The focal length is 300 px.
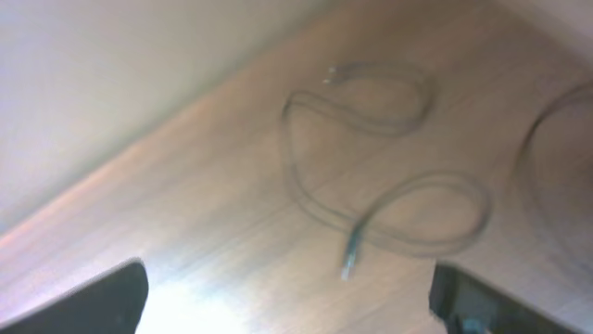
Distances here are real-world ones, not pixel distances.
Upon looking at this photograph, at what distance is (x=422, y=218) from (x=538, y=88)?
0.697 ft

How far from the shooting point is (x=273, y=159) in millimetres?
414

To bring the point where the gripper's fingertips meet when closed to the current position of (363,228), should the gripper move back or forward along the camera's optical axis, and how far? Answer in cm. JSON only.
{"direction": "forward", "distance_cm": 25.8}

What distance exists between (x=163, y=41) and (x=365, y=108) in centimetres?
29.0

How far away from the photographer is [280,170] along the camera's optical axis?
406 millimetres

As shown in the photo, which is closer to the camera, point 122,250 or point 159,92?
point 122,250

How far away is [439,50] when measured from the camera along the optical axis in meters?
0.406

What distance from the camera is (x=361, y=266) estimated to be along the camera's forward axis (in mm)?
339

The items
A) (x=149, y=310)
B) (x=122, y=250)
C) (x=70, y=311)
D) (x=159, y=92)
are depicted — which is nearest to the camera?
(x=70, y=311)

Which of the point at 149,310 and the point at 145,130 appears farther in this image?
the point at 145,130

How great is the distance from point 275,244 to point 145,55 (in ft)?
1.016

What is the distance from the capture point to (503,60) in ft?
1.241

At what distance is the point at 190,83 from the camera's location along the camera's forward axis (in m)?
0.481

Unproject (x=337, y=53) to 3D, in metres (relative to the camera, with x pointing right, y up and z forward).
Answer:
(0.066, 0.168, 0.447)

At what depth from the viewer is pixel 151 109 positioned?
0.481 metres

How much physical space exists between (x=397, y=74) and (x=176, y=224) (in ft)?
1.210

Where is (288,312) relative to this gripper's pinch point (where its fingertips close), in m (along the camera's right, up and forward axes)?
(-0.005, -0.132, 0.248)

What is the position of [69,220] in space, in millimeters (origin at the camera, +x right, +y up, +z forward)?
(-352, -85, 468)

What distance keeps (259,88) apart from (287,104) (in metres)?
0.057

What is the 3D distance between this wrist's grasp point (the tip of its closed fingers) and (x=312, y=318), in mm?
275

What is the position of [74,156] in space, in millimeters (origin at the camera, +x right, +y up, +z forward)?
(-347, 16, 472)

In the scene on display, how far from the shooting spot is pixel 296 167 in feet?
1.316

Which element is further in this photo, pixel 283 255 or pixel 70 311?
pixel 283 255

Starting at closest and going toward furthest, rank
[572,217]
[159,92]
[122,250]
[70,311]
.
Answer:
[70,311] < [572,217] < [122,250] < [159,92]

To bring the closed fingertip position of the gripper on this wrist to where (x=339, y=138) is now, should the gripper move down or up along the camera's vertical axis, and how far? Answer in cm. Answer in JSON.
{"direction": "up", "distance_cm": 7.2}

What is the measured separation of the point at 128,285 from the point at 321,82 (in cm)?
39.7

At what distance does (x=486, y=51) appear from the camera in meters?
0.388
